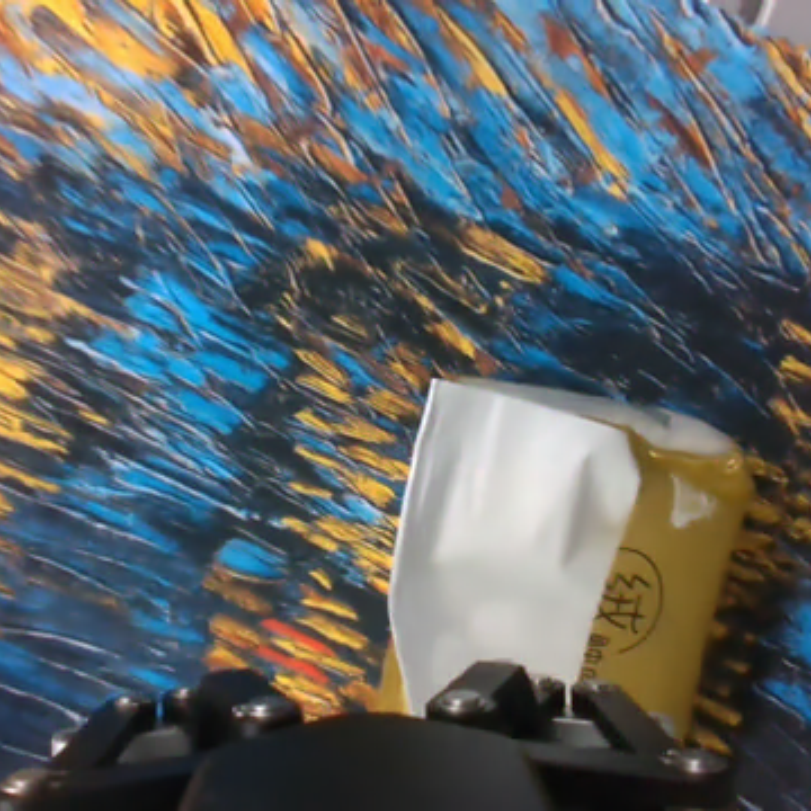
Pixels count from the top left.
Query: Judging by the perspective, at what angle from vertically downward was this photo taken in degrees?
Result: approx. 8°
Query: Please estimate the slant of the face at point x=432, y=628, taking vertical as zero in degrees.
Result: approx. 53°
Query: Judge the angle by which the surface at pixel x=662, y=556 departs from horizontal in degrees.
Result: approx. 16°
